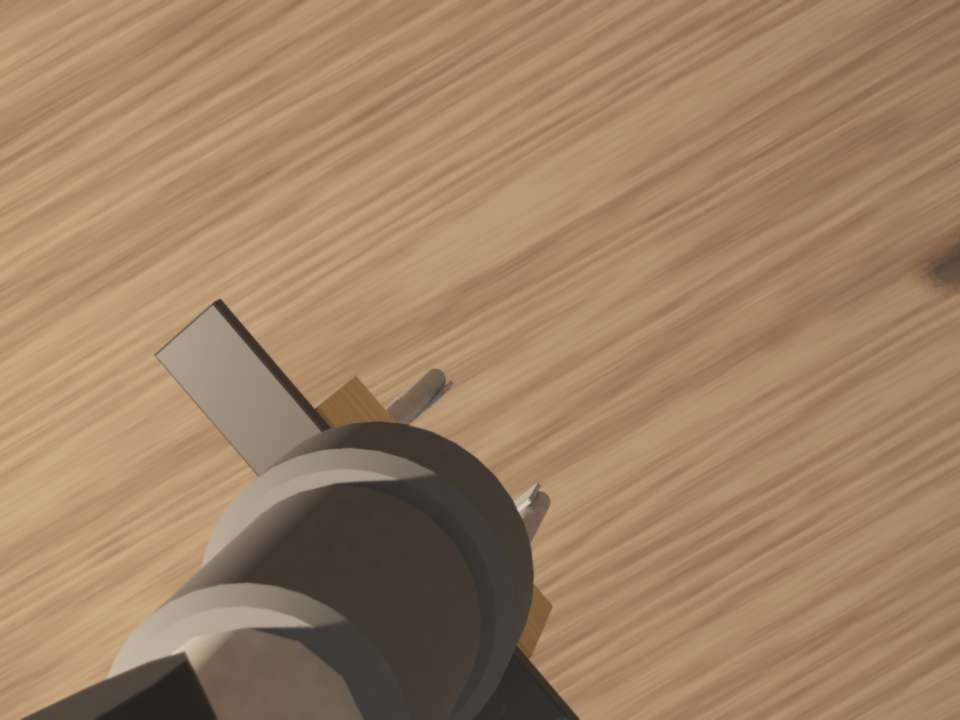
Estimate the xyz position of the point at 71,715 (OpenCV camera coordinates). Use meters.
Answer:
(-0.051, 0.045, 0.250)

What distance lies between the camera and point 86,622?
2.534 ft

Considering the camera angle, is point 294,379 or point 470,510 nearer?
point 470,510

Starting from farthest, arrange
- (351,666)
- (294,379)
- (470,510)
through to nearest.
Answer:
1. (294,379)
2. (470,510)
3. (351,666)

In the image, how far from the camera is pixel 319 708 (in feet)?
0.992

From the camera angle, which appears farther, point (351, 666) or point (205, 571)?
point (205, 571)

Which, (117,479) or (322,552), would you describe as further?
(117,479)

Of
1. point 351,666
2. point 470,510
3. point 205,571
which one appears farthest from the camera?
point 470,510

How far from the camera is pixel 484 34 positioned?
0.763m

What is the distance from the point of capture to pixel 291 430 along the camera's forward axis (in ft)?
1.394

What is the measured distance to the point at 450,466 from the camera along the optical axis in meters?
0.400

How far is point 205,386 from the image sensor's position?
0.426 meters

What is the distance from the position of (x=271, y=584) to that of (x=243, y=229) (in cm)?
45.9

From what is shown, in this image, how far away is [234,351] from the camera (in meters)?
0.424

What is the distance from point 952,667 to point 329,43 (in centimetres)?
34.0

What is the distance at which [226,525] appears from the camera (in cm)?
39.7

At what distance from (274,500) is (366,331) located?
377mm

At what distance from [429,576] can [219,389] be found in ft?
0.284

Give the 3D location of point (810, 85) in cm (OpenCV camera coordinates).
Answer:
(12.7, -10.5, 76.1)

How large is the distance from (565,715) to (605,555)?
0.343 m

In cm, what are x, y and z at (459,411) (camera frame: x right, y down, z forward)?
(-0.8, 2.0, 76.7)

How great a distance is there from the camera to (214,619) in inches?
12.55

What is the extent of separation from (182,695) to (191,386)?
186mm
